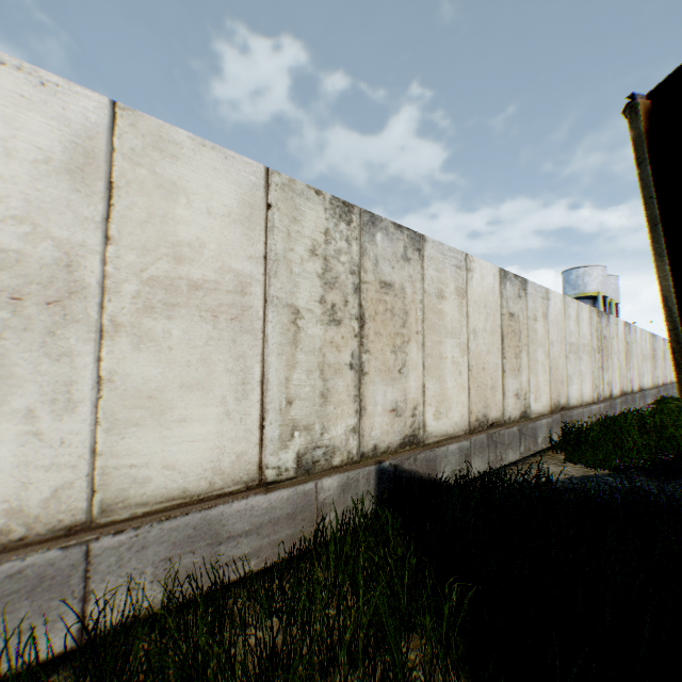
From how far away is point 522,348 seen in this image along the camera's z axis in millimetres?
6988

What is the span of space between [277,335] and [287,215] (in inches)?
46.7

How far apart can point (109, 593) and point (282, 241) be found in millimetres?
2999

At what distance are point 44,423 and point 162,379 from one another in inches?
27.7

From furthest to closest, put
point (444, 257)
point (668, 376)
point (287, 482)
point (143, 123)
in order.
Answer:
point (668, 376) → point (444, 257) → point (287, 482) → point (143, 123)

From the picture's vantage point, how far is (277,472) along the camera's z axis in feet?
10.4

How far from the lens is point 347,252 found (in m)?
3.87

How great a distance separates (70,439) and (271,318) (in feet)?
5.57

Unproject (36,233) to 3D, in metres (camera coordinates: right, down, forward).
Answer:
(-1.90, -0.67, 2.13)

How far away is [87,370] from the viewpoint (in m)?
2.27

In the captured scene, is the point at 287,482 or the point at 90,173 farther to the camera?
the point at 287,482

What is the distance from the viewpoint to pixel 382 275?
4.24 m

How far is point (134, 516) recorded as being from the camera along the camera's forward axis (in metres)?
2.40

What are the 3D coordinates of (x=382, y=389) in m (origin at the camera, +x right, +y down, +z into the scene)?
(0.50, 0.59, 4.15)

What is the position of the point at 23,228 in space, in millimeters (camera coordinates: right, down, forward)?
(-1941, -688, 2088)

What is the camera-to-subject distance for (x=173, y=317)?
2.63 meters

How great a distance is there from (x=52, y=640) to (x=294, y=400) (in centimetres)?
219

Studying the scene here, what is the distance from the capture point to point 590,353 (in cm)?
1035

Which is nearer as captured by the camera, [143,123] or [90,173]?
[90,173]

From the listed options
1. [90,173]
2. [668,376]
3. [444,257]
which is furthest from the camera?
[668,376]

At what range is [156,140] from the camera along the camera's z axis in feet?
8.54

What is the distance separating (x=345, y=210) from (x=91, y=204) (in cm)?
241

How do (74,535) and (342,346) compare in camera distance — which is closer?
(74,535)
